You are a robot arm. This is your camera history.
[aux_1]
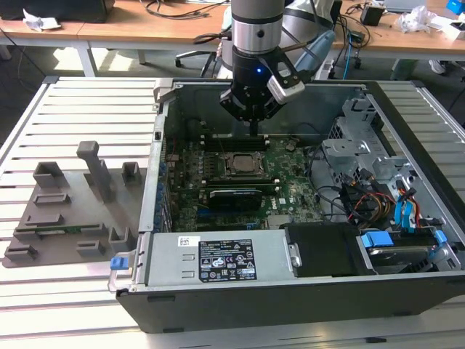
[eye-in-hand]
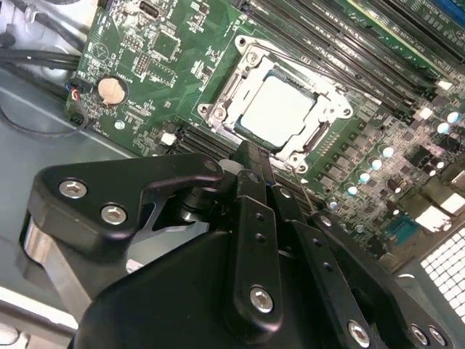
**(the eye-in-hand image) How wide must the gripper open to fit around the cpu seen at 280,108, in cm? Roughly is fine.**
The cpu seen at 280,108 is roughly 4 cm across.

